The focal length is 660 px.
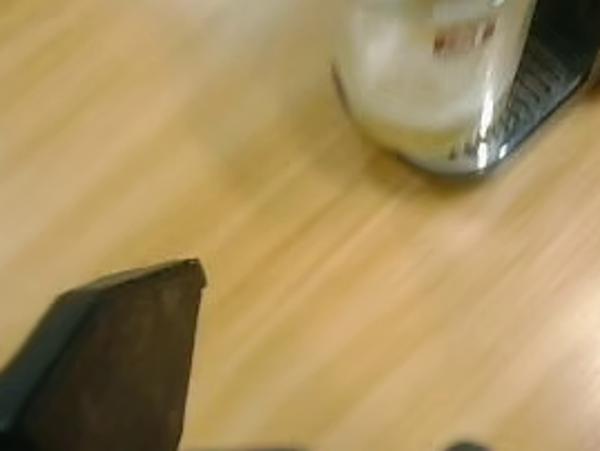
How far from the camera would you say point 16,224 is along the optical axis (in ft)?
0.97

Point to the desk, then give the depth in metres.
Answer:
(10, 23), 0.329 metres

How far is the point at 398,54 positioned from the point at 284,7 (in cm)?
12.9

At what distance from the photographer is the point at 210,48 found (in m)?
0.31

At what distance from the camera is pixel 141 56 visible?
0.31 metres

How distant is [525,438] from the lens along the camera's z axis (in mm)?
232

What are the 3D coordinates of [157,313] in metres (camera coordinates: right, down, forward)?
(-0.022, 0.014, 0.111)

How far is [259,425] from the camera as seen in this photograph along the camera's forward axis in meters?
0.25

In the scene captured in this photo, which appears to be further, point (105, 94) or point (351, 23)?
point (105, 94)

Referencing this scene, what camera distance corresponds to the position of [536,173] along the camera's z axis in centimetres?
26.9

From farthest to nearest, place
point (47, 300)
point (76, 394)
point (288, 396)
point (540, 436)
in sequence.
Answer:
point (47, 300), point (288, 396), point (540, 436), point (76, 394)

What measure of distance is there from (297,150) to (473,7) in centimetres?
12.2

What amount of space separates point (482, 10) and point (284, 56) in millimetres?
138

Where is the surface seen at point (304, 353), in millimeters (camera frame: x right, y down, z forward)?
(1, 49, 258)

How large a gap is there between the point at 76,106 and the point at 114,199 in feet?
0.15

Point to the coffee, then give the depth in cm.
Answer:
(418, 70), 20.0 cm

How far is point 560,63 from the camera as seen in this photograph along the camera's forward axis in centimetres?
25.7

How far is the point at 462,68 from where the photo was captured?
200 mm
